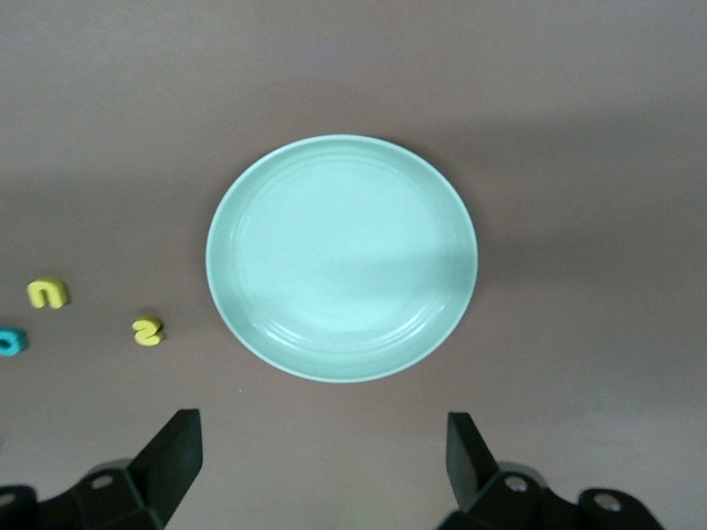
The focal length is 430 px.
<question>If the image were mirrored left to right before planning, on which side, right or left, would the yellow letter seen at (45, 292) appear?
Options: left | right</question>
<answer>right</answer>
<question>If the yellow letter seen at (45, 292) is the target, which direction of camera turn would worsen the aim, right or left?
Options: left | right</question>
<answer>right</answer>
